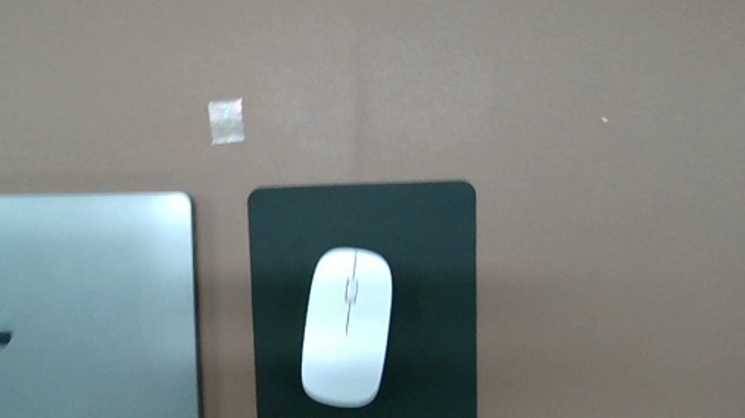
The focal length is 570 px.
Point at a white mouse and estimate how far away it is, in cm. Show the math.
Location: (352, 281)
Endpoints: (336, 405), (357, 249)
Span in the image = √((357 - 336)² + (405 - 249)²) = 157 px
Real span ≈ 11.0 cm
Depth = focal length × real span / span in the image = 570 × 11.0 / 157 = 39.9 cm
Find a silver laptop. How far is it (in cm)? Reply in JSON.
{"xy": [12, 326], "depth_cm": 42.3}
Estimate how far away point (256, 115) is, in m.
0.409
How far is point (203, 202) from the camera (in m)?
0.417
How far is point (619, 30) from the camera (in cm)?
38.8
